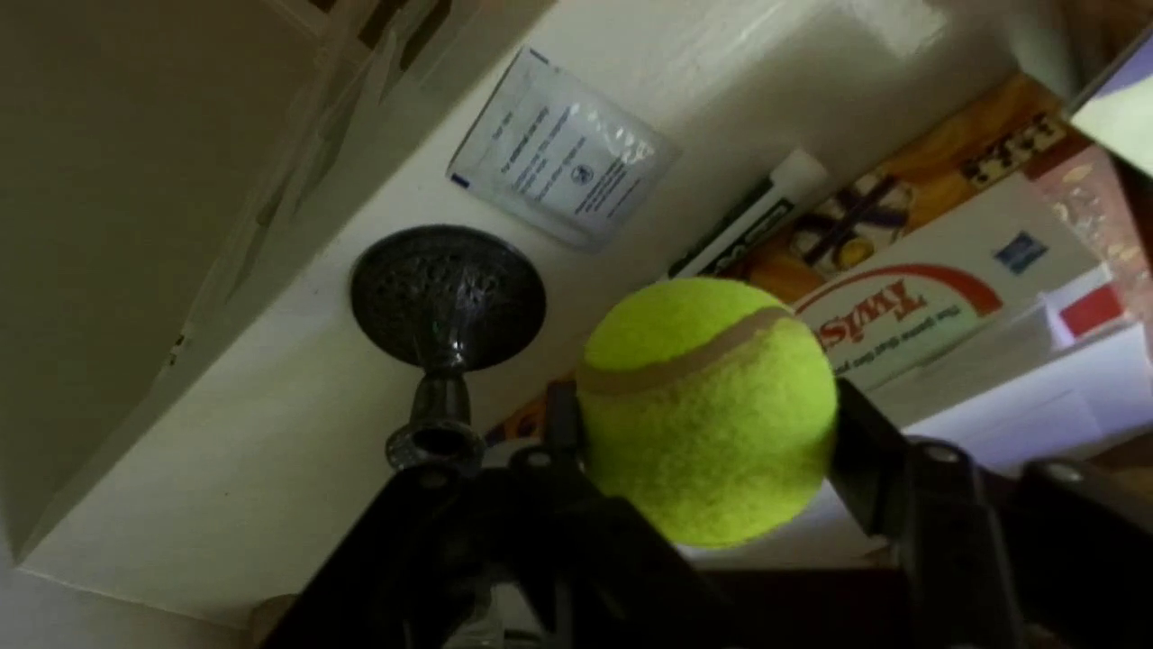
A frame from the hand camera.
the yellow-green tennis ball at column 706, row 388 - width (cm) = 5.4
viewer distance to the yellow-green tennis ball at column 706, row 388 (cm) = 13.2
